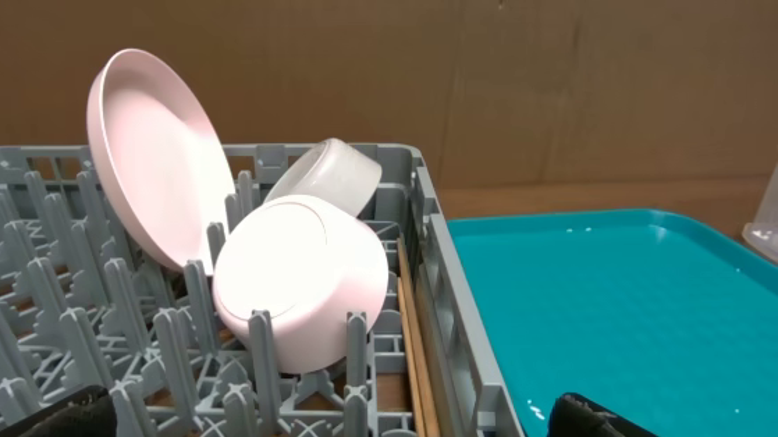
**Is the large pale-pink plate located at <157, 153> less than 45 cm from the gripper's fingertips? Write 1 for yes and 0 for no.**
1

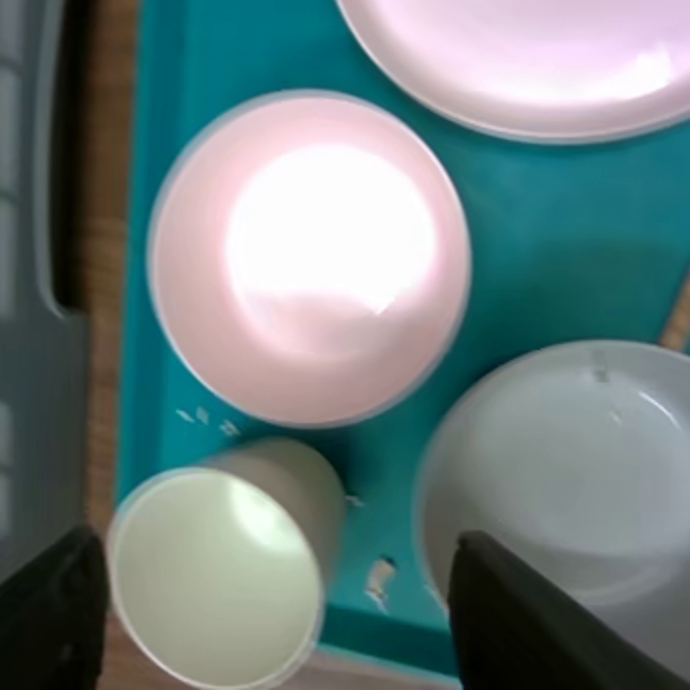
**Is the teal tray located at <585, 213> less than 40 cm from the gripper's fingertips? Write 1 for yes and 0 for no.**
1

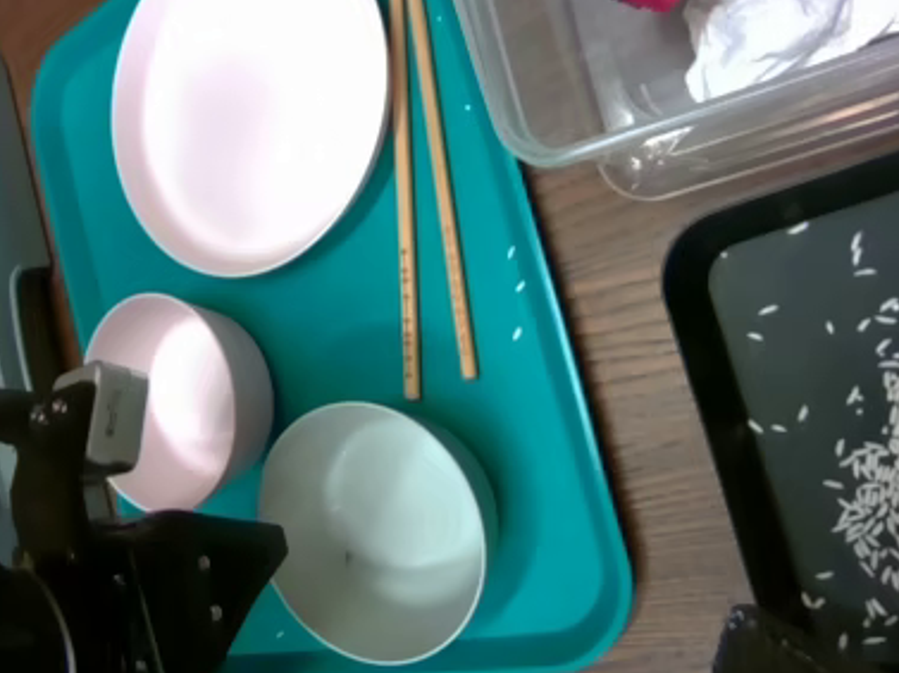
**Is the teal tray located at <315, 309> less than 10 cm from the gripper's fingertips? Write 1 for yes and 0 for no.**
0

